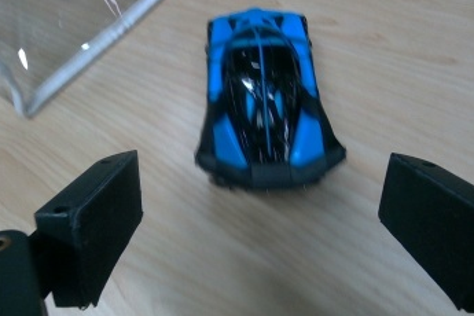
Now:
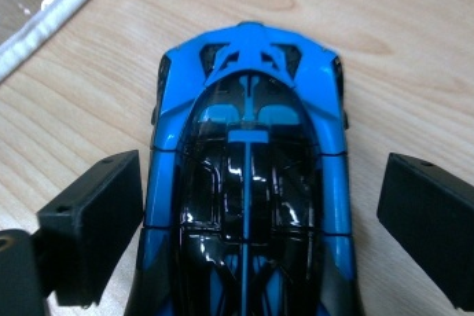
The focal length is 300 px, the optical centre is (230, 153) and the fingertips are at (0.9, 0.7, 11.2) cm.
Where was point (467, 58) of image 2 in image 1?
[381, 23]
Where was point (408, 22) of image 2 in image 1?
[346, 8]
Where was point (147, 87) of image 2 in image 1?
[193, 49]
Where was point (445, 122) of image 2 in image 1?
[372, 54]
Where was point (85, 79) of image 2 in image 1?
[155, 48]
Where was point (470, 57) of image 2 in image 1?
[383, 23]
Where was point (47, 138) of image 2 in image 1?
[136, 77]
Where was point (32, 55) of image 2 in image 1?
[120, 38]
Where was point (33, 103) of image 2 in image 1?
[124, 62]
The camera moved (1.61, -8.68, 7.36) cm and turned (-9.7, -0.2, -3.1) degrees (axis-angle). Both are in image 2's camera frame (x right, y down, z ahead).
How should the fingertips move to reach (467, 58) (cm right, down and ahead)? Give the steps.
Same point in image 1: (381, 23)
Lens distortion: small
Corrected for the turn = (381, 23) rotated by (9.7, 0.2, 3.1) degrees = (405, -33)
Parallax in y = -33 - 58 = -91 px
Pixels from centre = -33 - 153 = -186 px
Depth = (focal length × move down - pixels from centre × move ahead) / parallax = (300 × (-8.68) - (-186) × 7.36) / (-91) = (-2604 - (-1368.96)) / (-91) = -1235.04 / (-91) = 13.6 cm
Right of the camera = (x - centre x) × depth / focal length = (467 - 230) × 13.6 / 300 = 10.7 cm
Down from the camera = (y - centre y) × depth / focal length = (58 - 153) × 13.6 / 300 = -4.3 cm
Offset = (right, down, depth) - fingertips = (10.7, -4.3, 13.6) - (0.9, 0.7, 11.2) = (9.8, -5.0, 2.4) cm
Between the fingers? no
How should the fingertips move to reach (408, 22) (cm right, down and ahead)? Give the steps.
Same point in image 1: (346, 8)
Lens distortion: small
Corrected for the turn = (346, 8) rotated by (9.7, 0.2, 3.1) degrees = (369, -54)
Parallax in y = -54 - 22 = -76 px
Pixels from centre = -54 - 153 = -207 px
Depth = (focal length × move down - pixels from centre × move ahead) / parallax = (300 × (-8.68) - (-207) × 7.36) / (-76) = (-2604 - (-1523.52)) / (-76) = -1080.48 / (-76) = 14.2 cm
Right of the camera = (x - centre x) × depth / focal length = (408 - 230) × 14.2 / 300 = 8.4 cm
Down from the camera = (y - centre y) × depth / focal length = (22 - 153) × 14.2 / 300 = -6.2 cm
Offset = (right, down, depth) - fingertips = (8.4, -6.2, 14.2) - (0.9, 0.7, 11.2) = (7.5, -6.9, 3.0) cm
Between the fingers? no
